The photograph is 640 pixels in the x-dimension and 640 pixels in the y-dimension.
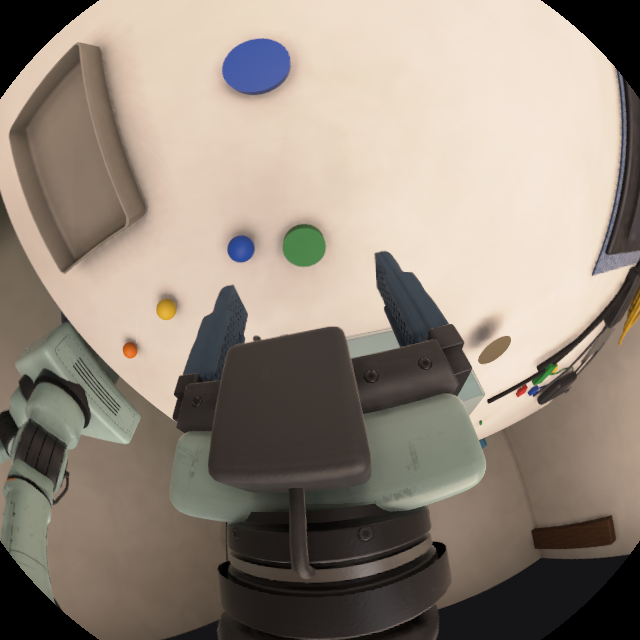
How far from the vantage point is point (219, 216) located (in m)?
0.189

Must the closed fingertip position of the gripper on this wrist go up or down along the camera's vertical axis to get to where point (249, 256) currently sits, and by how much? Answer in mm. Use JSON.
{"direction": "up", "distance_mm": 33}

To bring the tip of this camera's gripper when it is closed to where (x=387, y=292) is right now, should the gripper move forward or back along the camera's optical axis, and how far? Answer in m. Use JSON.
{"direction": "back", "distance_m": 0.023}

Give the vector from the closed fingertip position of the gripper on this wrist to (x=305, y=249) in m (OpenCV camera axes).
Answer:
(-0.004, -0.041, 0.053)

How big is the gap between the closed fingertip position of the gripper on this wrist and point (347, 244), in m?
0.090

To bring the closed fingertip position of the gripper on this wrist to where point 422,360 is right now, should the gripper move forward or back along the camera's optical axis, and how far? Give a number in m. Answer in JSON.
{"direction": "back", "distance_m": 0.088}

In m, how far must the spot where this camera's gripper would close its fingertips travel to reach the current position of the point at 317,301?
0.111

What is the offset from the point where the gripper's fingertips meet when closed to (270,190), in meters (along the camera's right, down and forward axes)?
(-0.034, -0.088, 0.023)

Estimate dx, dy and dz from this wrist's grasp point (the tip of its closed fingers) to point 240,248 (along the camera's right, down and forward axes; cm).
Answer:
(-6.0, -3.8, 3.3)

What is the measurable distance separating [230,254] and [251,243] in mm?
21

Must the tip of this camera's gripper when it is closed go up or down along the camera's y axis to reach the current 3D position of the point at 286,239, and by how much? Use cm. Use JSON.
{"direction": "up", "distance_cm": 4.8}

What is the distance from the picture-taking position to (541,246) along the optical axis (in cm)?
22.6

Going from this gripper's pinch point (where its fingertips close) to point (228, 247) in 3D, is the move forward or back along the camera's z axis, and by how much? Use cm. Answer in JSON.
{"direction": "forward", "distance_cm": 3.6}

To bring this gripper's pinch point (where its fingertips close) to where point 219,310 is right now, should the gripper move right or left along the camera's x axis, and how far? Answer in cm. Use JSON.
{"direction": "left", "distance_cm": 5.0}

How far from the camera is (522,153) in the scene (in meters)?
0.143

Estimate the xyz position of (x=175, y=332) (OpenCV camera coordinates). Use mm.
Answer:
(-197, 17, 278)

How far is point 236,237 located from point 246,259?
2.2 cm

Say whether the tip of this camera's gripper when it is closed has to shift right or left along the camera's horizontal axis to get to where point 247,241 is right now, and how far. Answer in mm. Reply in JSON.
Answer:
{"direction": "left", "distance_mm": 55}

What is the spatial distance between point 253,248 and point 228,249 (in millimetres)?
23

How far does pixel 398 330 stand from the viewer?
122mm
